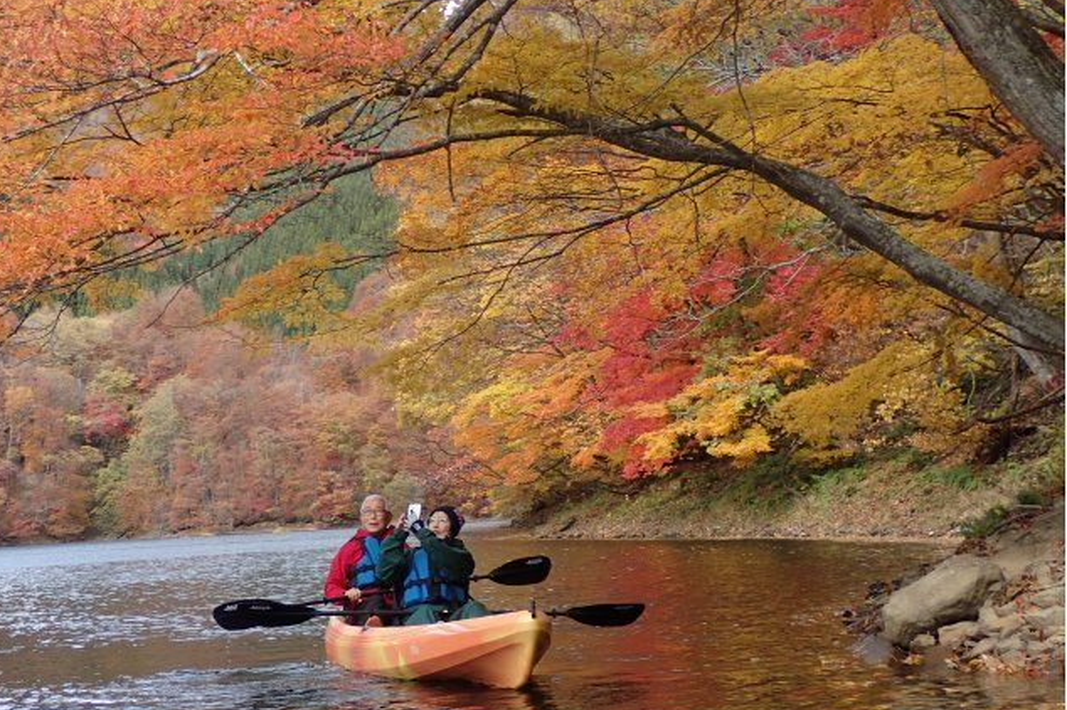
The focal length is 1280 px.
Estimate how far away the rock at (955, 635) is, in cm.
892.2
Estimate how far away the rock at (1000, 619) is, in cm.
863.3
